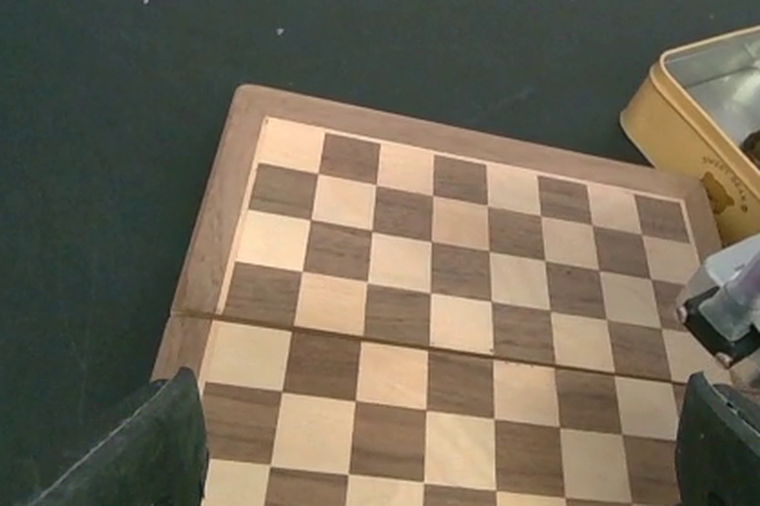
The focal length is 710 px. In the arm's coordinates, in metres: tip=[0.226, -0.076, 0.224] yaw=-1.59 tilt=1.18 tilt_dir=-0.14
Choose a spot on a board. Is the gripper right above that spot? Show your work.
Board: pixel (430, 338)
Spot straight below the gripper: below the picture
Error right in the picture ≈ 0.050 m
Error up in the picture ≈ 0.120 m
Picture right, in the arm's axes = (cos(yaw), sin(yaw)) = (cos(-1.59), sin(-1.59)) = (-0.019, -1.000)
Picture up, in the arm's axes = (-sin(yaw), cos(yaw)) = (1.000, -0.019)
Move = error right × picture right + error up × picture up = 0.050 × (-0.019, -1.000) + 0.120 × (1.000, -0.019) = (0.119, -0.052) m
Target = tip + move = (0.226, -0.076) + (0.119, -0.052) = (0.345, -0.128) m
Distance to move = √(0.119² + (-0.052)²) = 0.130 m
Lined up (within 0.02 m)? 0.130 ≥ 0.02, so no
